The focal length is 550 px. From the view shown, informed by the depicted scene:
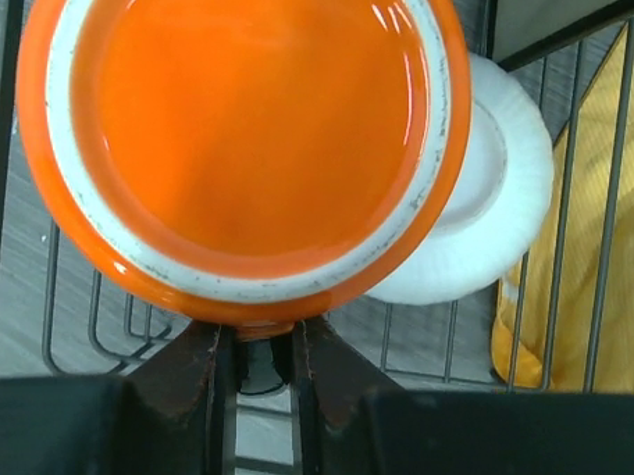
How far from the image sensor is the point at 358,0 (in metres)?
0.095

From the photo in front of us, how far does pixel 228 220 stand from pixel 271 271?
0.039 feet

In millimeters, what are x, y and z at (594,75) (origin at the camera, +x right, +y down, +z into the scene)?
(137, -81, 279)

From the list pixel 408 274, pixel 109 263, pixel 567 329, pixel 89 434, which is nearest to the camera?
pixel 89 434

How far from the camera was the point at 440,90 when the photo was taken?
9.8 centimetres

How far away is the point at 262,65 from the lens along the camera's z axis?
9.5 centimetres

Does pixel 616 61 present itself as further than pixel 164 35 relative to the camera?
Yes

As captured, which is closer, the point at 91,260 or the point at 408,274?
the point at 91,260

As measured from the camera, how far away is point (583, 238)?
26.9 centimetres

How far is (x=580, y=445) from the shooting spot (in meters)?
0.033

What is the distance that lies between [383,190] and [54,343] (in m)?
0.266

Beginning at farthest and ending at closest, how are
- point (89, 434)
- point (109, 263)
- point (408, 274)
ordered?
point (408, 274)
point (109, 263)
point (89, 434)

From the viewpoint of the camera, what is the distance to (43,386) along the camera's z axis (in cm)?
3.4

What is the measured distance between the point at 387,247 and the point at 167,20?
0.181ft

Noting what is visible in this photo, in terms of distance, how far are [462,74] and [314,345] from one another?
0.183ft

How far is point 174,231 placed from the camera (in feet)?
0.312

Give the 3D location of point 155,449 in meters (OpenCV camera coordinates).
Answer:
(-0.014, 0.018, 0.046)

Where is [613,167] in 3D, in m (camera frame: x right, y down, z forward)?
(0.122, -0.029, 0.233)

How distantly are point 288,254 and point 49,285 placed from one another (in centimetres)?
24.9

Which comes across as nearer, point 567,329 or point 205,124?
point 205,124

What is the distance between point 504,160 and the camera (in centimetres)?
19.7

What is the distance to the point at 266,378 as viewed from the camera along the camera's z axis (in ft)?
0.399
